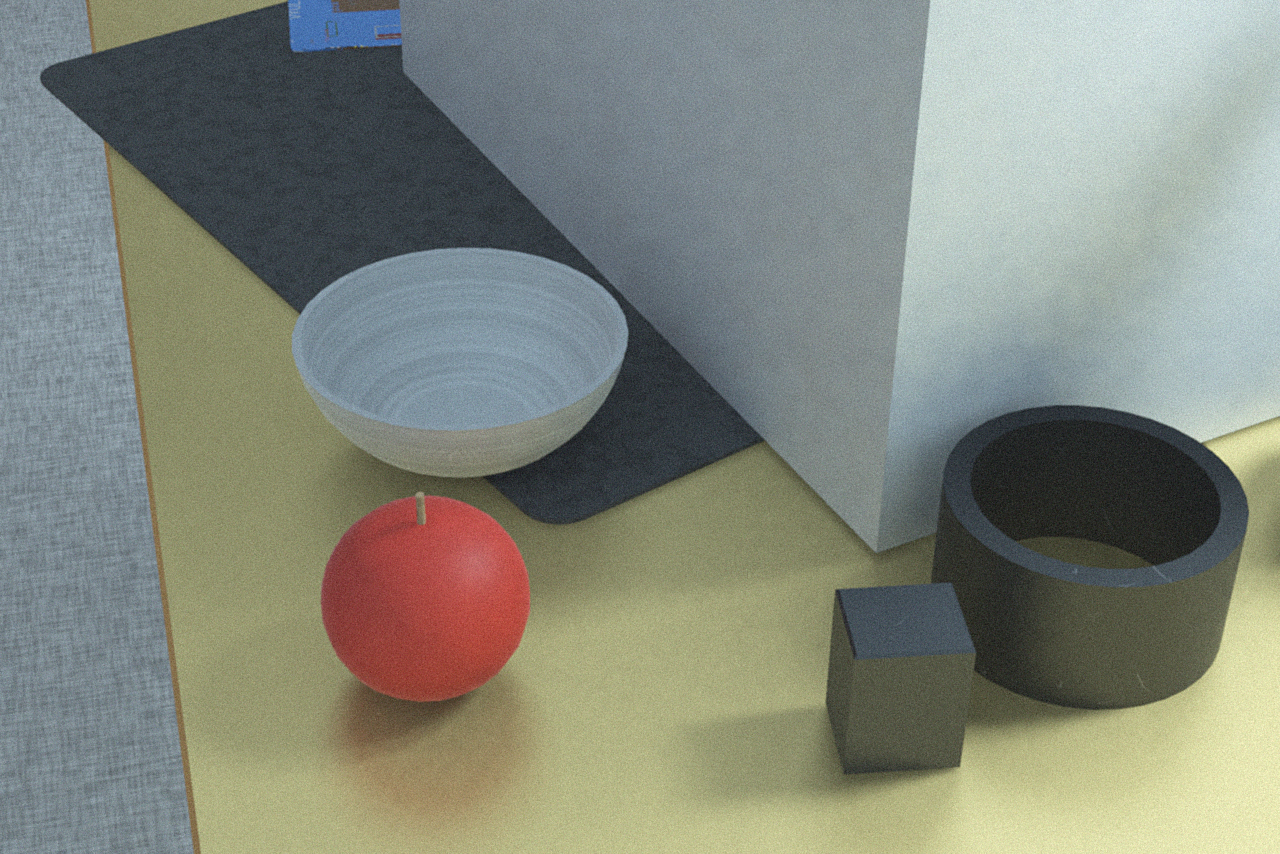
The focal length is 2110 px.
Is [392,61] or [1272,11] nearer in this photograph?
[1272,11]

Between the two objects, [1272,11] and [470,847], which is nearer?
[470,847]

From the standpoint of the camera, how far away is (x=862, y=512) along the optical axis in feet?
2.287

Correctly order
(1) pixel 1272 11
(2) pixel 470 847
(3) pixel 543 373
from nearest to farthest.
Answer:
(2) pixel 470 847 < (1) pixel 1272 11 < (3) pixel 543 373

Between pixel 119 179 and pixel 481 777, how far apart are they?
0.396m

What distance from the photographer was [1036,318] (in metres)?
0.673

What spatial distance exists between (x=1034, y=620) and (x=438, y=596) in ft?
0.578

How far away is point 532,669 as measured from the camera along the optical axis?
0.651 meters

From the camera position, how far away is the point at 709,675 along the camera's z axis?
649 mm

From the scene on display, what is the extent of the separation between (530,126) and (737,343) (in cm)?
16.9

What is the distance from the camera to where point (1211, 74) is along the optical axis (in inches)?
25.68

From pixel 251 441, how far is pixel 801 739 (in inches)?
9.33

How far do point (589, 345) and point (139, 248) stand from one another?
0.215m

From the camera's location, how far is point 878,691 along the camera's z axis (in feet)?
1.955

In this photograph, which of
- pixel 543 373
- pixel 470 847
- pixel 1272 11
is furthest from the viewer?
pixel 543 373

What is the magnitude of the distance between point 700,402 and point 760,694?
6.03 inches

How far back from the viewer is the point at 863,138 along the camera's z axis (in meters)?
0.634

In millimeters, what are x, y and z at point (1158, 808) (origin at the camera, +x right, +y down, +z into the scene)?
(149, 109, 606)

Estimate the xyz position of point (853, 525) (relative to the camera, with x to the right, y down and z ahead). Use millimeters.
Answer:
(71, 33, 705)

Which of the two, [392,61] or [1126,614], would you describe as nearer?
[1126,614]

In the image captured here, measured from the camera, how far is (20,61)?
2.772m

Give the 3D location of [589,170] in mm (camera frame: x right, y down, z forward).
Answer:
(-20, -100, 822)

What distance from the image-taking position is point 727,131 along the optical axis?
71.1 cm
